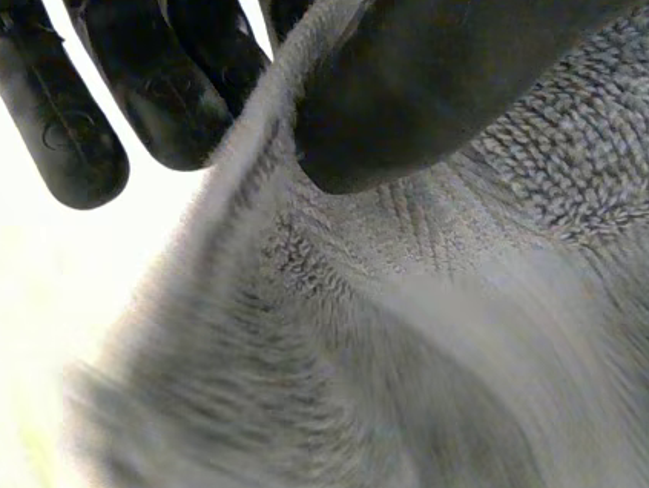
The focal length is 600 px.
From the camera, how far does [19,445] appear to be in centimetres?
47.6

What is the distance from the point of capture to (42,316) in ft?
1.699

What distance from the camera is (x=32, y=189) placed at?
0.555 meters

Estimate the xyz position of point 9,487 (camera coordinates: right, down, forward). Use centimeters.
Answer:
(-25.0, 19.4, 46.5)

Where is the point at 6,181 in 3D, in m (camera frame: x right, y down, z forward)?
(-0.310, -0.060, 0.556)

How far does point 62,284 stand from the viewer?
0.530 metres

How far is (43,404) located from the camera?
1.612 feet

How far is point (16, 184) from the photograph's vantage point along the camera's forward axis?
556 millimetres

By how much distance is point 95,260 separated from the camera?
1.772ft

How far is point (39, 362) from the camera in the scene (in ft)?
1.652

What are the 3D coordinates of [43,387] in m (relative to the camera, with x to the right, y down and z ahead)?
(-0.239, 0.122, 0.497)

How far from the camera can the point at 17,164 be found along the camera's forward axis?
1.848 ft
